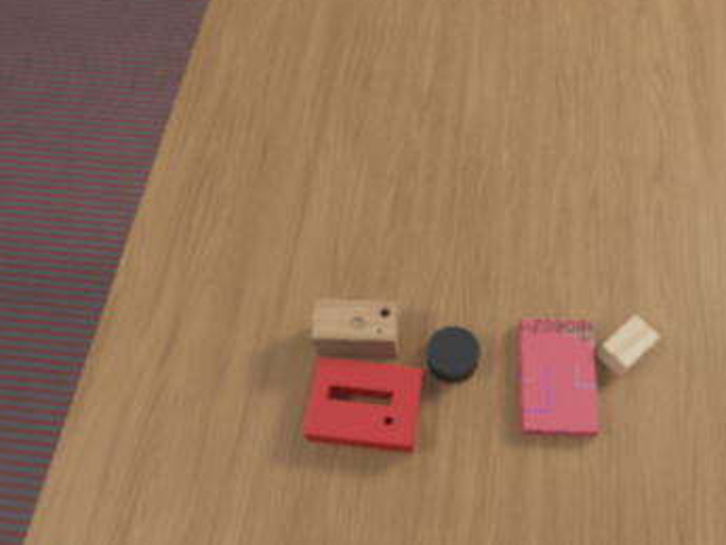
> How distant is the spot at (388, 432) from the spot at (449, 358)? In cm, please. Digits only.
8.9
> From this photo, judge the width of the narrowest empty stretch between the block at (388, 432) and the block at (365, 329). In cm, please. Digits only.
1.0
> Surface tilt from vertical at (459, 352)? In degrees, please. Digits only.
90
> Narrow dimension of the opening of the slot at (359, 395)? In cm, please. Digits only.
1.4
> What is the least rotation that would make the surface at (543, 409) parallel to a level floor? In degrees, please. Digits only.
0
